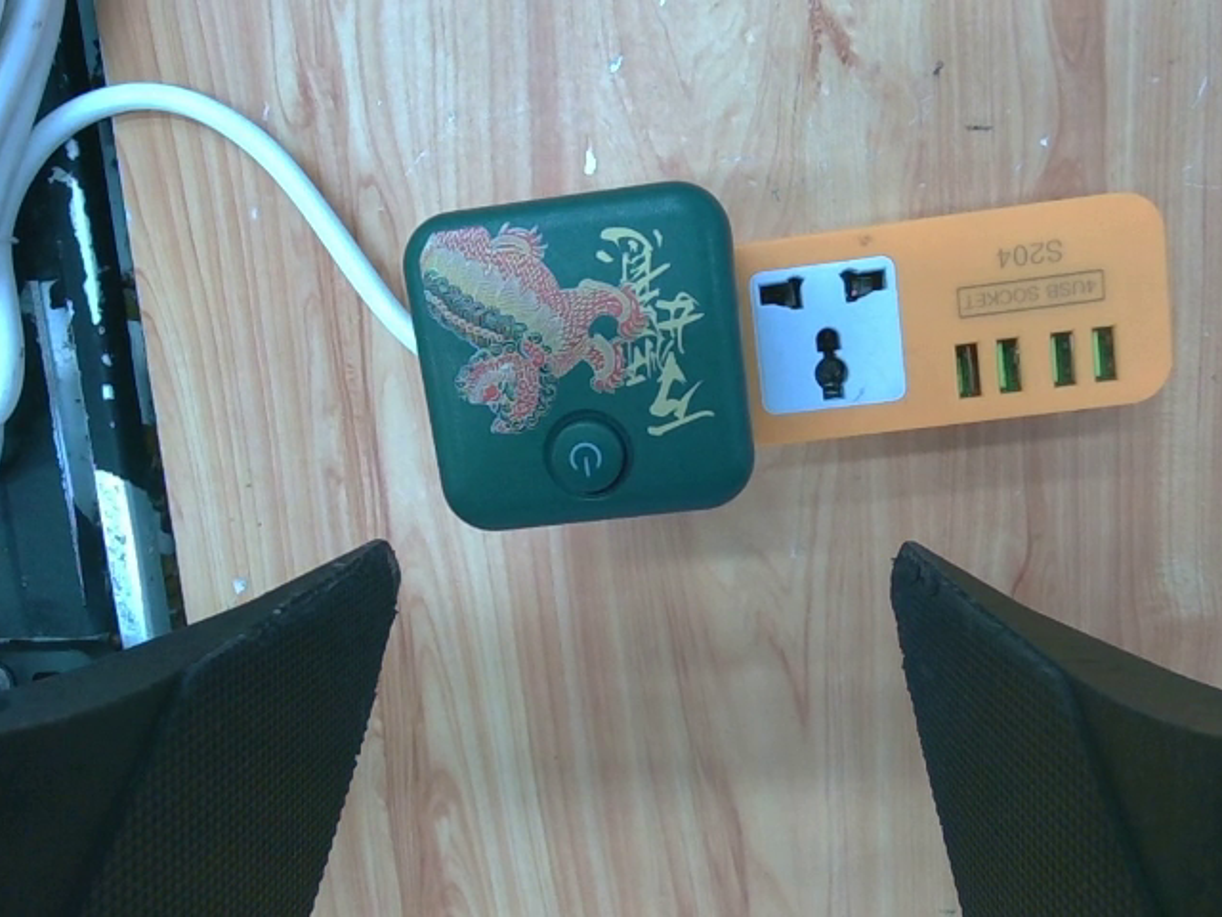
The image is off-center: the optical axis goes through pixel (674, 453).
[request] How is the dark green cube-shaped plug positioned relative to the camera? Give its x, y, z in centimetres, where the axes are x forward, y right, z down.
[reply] (13.7, -1.7, -2.8)
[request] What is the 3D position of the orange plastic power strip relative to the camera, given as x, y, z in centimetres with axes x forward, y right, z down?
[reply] (19.1, 7.4, -3.3)
